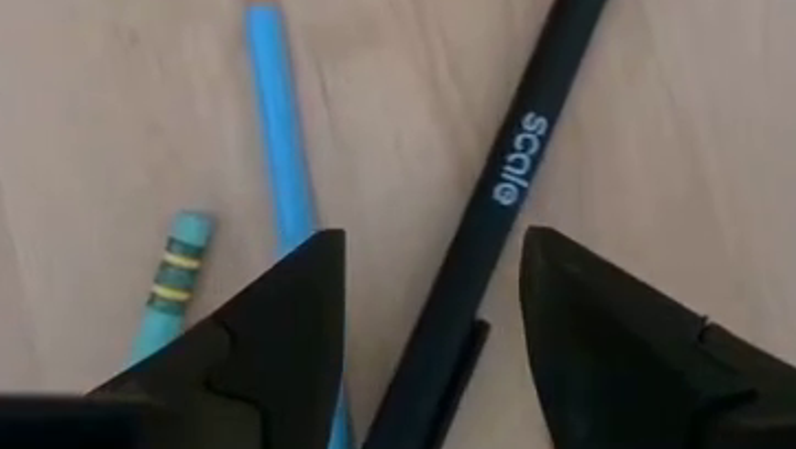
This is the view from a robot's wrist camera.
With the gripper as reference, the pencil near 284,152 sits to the left.
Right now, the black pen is 0.031 m from the gripper tips.
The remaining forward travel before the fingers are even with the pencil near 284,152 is 0.040 m.
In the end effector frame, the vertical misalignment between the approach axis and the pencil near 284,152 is 0.003 m up.
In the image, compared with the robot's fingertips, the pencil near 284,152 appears higher.
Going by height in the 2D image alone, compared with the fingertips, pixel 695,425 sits lower.
